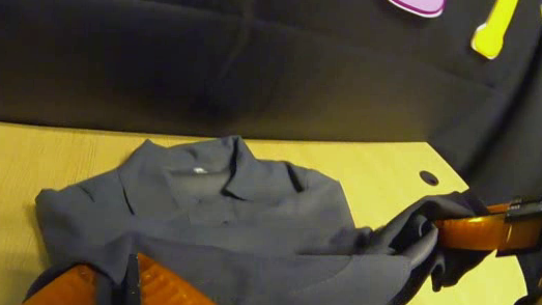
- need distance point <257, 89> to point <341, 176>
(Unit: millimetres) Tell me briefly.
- distance from point <257, 89> to point <341, 176> is roughly 236 millimetres
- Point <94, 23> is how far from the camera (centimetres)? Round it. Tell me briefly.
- The estimated depth of point <94, 23> from the camera is 30 centimetres.
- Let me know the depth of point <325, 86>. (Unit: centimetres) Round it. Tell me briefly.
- The distance from the camera to point <325, 86> is 51 centimetres.
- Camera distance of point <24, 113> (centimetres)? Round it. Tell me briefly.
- Point <24, 113> has a depth from the camera of 38 centimetres.
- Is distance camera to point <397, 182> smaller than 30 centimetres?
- no
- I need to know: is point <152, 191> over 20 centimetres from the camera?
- yes
